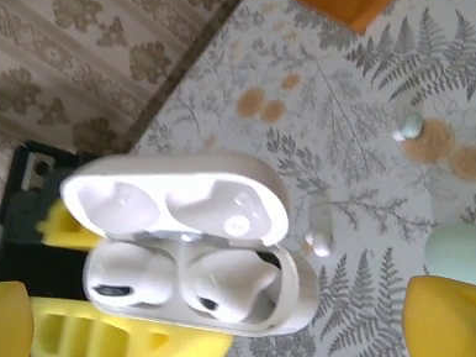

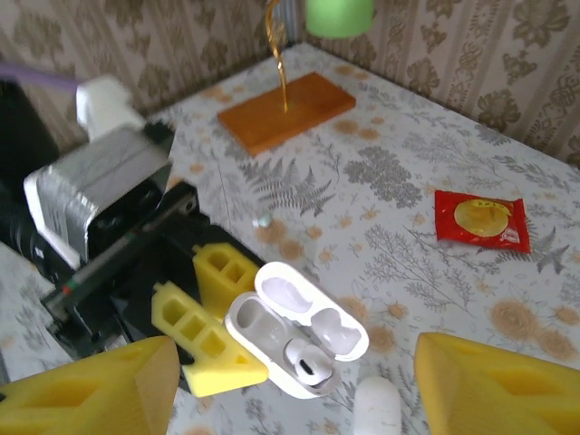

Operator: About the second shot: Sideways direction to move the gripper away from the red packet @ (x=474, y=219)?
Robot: Left
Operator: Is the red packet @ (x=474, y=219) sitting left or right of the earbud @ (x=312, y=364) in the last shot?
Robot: Right
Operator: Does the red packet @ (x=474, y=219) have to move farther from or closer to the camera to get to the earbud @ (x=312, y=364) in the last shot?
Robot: Closer
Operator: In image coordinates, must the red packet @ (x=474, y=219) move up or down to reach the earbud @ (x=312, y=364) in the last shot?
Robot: Down
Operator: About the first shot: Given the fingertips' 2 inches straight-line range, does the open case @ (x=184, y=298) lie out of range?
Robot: Nope
